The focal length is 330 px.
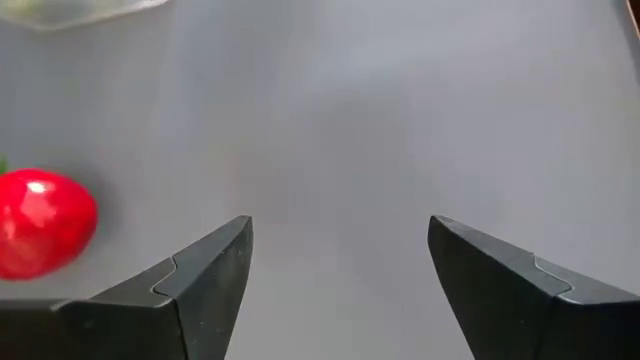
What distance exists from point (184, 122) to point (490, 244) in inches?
9.15

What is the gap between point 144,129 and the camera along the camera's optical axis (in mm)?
247

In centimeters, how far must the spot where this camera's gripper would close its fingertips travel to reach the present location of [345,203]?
15.0

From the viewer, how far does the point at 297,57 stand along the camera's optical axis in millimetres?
257

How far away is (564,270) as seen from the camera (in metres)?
0.07

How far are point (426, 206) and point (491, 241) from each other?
0.19m

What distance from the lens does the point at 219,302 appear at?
78mm

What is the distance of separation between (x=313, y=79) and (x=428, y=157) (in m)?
0.11

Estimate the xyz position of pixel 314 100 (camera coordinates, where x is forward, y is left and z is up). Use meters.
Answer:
(0.258, 0.005, 0.064)

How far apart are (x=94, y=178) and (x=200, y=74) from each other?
11.3 cm

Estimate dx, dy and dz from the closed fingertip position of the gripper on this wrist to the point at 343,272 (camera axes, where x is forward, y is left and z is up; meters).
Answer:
(0.150, -0.008, -0.055)

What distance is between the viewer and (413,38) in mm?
264

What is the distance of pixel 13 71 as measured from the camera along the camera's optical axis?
0.789 feet

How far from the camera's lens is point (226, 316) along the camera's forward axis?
0.08 meters

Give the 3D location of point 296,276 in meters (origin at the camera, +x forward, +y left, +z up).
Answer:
(0.256, 0.019, -0.076)

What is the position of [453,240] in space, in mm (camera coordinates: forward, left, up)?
(89, -37, -17)

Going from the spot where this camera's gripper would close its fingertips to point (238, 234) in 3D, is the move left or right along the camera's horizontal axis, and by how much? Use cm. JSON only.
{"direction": "left", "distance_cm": 3.3}

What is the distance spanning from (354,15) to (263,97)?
0.10 metres

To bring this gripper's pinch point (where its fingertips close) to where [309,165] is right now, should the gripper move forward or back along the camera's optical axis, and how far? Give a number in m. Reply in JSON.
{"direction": "forward", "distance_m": 0.147}

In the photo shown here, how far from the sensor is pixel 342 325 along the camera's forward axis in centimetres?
25.9

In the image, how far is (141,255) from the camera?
246 mm

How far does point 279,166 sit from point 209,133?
0.196 feet
